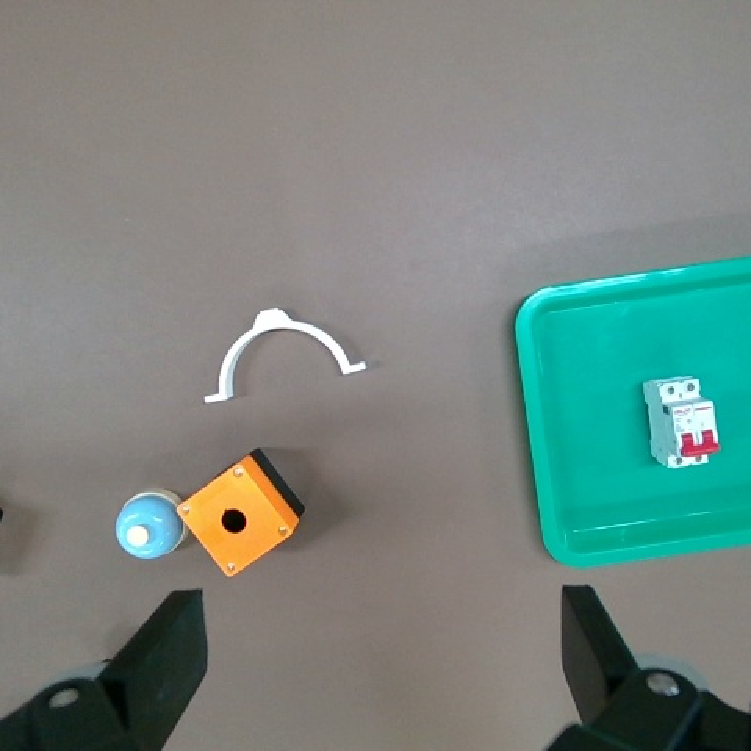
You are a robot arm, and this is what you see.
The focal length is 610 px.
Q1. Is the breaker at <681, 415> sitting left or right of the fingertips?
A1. Looks like right.

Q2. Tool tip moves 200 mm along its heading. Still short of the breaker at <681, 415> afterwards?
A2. yes

